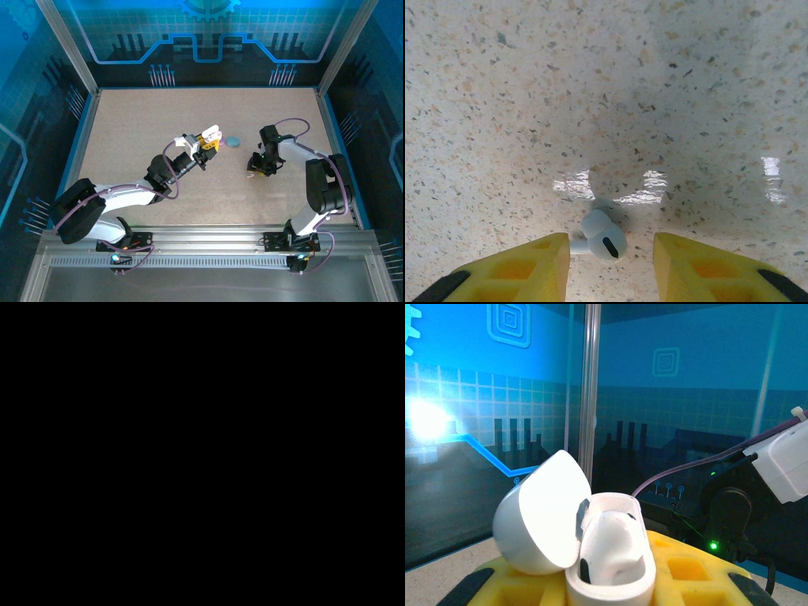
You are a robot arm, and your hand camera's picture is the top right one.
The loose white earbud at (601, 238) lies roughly 0.006 meters from the fingertips.
